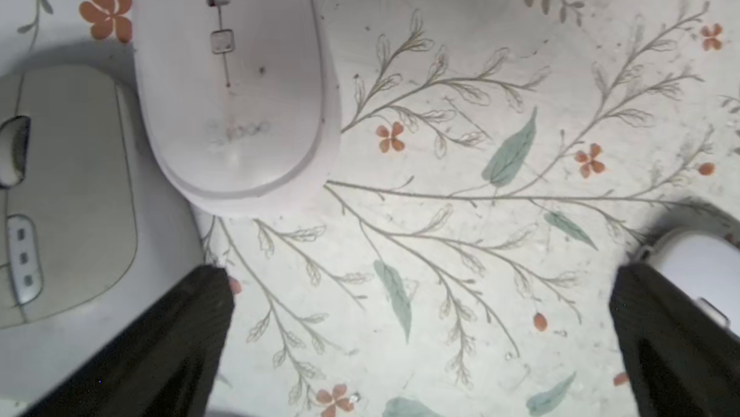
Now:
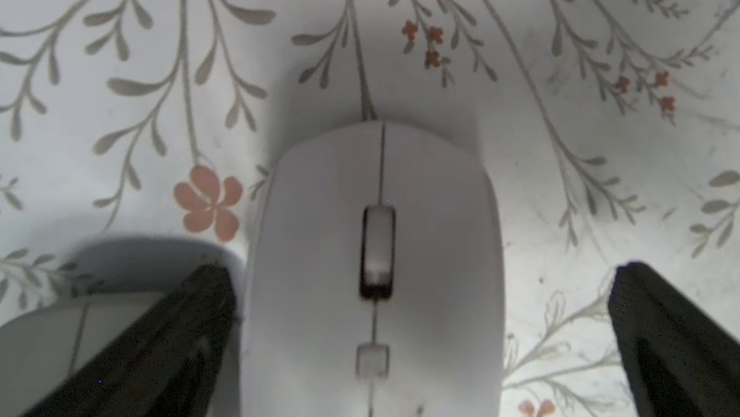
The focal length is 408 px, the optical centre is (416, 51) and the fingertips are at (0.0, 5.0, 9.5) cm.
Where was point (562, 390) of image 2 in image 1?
[404, 112]
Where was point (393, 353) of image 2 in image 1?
[236, 34]
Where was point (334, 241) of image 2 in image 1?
out of view
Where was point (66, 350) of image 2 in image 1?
[8, 110]
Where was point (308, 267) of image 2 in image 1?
out of view
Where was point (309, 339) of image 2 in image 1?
[176, 36]
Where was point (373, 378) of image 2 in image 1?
[225, 51]
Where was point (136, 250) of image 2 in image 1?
[58, 58]
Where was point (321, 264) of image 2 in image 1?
out of view
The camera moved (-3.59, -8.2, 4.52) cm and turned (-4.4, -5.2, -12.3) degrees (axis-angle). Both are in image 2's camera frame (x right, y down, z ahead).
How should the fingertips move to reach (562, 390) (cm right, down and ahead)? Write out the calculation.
In image 1: (404, 112)
Lens distortion: small
Without the rotation = (404, 112) rotated by (4.4, 5.2, 12.3) degrees = (431, 81)
Disparity in y = 81 - 390 = -309 px
Pixels from centre = 81 - 51 = 30 px
Depth = (focal length * move down - pixels from centre * move ahead) / disparity = (408 * (-8.2) - 30 * 4.52) / (-309) = (-3345.6 - 135.6) / (-309) = -3481.2 / (-309) = 11.3 cm
Right of the camera ≈ 4.0 cm
Down from the camera ≈ 8.8 cm
Offset = (right, down, depth) - fingertips = (4.0, 8.8, 11.3) - (0.0, 5.0, 9.5) = (4.0, 3.8, 1.8) cm
Would closing now pinch that exact spot? no
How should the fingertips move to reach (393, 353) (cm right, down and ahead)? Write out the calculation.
In image 1: (236, 34)
Lens distortion: small
Without the rotation = (236, 34) rotated by (4.4, 5.2, 12.3) degrees = (288, -29)
Disparity in y = -29 - 353 = -382 px
Pixels from centre = -29 - 51 = -80 px
Depth = (focal length * move down - pixels from centre * move ahead) / disparity = (408 * (-8.2) - (-80) * 4.52) / (-382) = (-3345.6 - (-361.6)) / (-382) = -2984 / (-382) = 7.8 cm
Right of the camera ≈ -0.5 cm
Down from the camera ≈ 5.4 cm
Offset = (right, down, depth) - fingertips = (-0.5, 5.4, 7.8) - (0.0, 5.0, 9.5) = (-0.5, 0.4, -1.7) cm
Would closing now pinch that exact spot? yes
